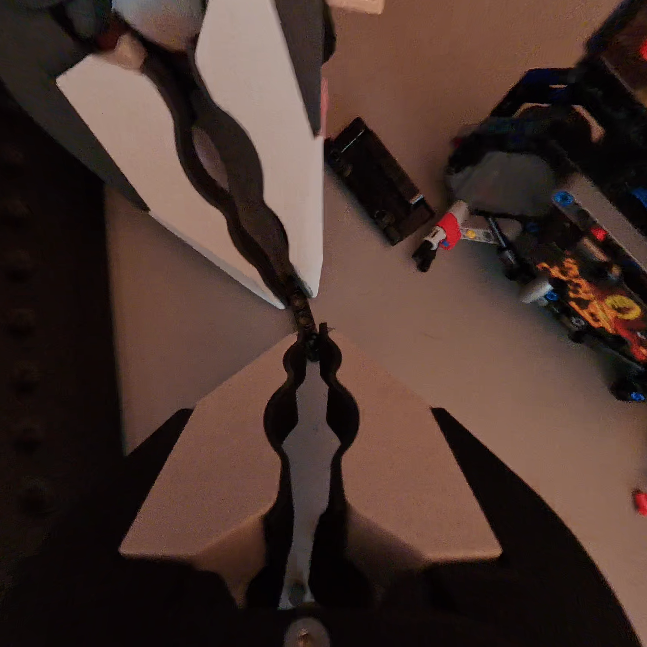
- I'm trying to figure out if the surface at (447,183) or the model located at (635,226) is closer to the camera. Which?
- The nearer one is the model located at (635,226).
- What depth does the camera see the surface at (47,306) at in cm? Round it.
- About 15 cm from the camera.
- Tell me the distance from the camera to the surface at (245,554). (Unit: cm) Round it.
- It's 6 cm away.
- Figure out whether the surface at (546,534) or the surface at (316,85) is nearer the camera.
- I'd say the surface at (546,534).
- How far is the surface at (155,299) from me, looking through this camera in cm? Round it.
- 17 cm from the camera.
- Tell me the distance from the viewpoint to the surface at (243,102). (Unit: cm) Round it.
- Looks like 12 cm.
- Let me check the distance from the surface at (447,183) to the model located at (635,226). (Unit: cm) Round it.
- Around 8 cm.
